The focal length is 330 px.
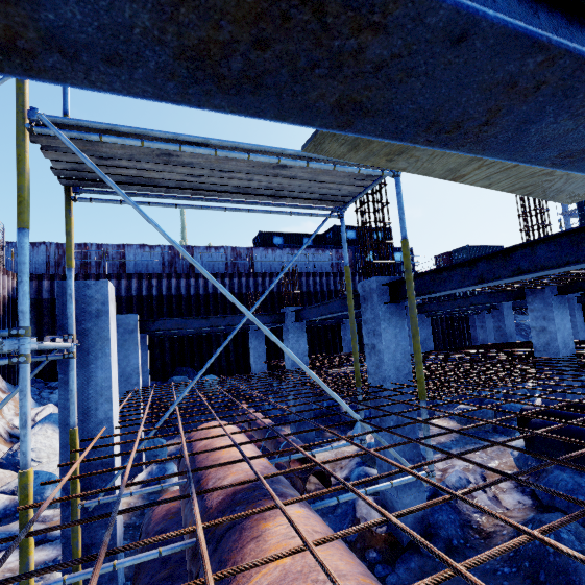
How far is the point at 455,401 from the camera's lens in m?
4.09

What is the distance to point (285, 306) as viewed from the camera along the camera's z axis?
11.3 meters

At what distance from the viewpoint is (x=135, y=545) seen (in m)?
1.71

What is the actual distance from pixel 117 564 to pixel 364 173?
4.72 m

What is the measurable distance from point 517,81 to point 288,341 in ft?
34.0

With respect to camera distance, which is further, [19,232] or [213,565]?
[19,232]

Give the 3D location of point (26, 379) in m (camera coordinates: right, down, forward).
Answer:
(-2.15, 0.71, 2.71)

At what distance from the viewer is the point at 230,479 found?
11.4 feet

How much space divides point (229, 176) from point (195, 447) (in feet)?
13.1

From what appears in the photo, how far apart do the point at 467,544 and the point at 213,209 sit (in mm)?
6870

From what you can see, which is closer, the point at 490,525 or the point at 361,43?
the point at 361,43

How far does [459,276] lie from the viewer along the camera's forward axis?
4796 millimetres

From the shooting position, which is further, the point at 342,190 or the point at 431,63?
the point at 342,190

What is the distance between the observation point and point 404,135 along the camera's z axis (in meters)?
0.85

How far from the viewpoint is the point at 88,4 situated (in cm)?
48

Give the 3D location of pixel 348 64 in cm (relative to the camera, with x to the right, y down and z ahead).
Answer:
(10, -41, 62)

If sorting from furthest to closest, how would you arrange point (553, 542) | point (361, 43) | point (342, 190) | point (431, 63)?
point (342, 190)
point (553, 542)
point (431, 63)
point (361, 43)

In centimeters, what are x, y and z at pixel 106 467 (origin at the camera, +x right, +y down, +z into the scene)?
(-243, 230, 433)

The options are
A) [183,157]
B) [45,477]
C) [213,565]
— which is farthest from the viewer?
[45,477]

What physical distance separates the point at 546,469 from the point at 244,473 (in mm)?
6380

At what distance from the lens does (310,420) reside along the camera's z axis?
3.77m

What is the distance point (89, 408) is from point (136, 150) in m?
3.27

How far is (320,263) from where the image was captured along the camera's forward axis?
83.1 ft
